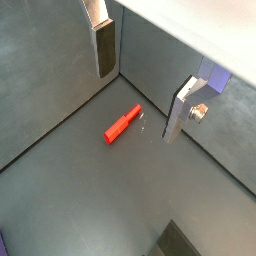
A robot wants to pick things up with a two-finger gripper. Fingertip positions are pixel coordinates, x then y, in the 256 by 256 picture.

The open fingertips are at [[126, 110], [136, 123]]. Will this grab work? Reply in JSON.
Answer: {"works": true}

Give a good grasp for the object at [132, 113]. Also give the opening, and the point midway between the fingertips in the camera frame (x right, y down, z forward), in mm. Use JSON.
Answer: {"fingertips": [[113, 116], [129, 142]], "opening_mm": 67, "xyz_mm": [-9, -1, 354]}

